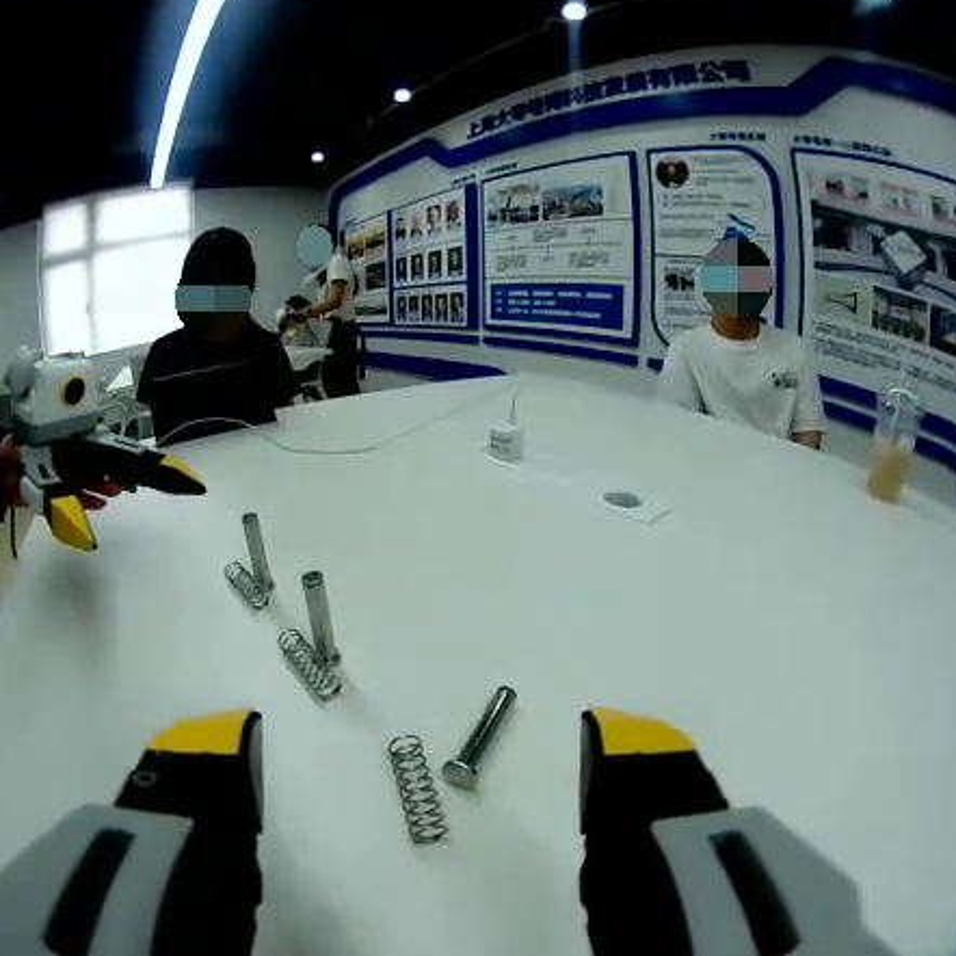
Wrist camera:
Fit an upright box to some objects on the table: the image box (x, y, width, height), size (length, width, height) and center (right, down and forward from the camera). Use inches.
- metal pin: [441, 686, 76, 103]; [2.2, 0.6, 0.6]; [0.2, 4.6, 7.3] in

